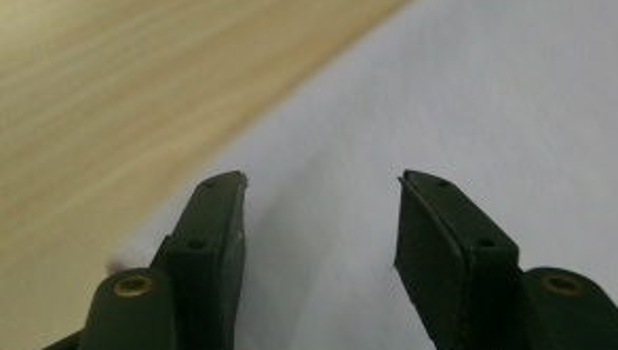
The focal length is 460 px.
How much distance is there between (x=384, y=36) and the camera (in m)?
0.210

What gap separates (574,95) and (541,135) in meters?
0.039

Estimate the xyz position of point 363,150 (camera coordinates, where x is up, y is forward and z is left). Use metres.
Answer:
(0.009, 0.173, -0.020)

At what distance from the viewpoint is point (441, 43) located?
0.218 meters

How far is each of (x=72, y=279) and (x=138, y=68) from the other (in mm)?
80

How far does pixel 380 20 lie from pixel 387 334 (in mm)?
141

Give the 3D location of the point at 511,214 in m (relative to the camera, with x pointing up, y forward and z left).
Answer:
(-0.015, 0.178, -0.076)

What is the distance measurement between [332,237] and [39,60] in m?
0.119

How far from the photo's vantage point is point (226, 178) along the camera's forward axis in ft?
0.335

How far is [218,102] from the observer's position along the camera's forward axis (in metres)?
0.166

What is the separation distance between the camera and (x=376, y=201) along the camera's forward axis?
0.164m

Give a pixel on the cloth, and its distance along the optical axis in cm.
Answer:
(515, 85), 21.8 cm

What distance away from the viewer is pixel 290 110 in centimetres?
17.3

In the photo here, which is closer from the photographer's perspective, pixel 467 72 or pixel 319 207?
pixel 319 207

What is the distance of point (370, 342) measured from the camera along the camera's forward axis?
138 mm

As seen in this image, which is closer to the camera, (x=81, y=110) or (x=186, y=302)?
(x=186, y=302)

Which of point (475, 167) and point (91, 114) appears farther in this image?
point (475, 167)

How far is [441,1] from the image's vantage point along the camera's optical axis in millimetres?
235
